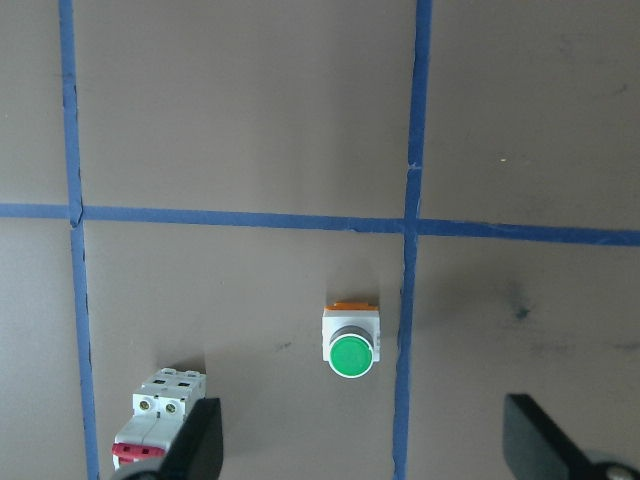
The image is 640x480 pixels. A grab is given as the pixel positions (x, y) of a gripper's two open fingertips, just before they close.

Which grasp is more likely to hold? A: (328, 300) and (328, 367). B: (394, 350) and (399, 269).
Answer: A

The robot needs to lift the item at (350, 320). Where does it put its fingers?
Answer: [[307, 334], [395, 335]]

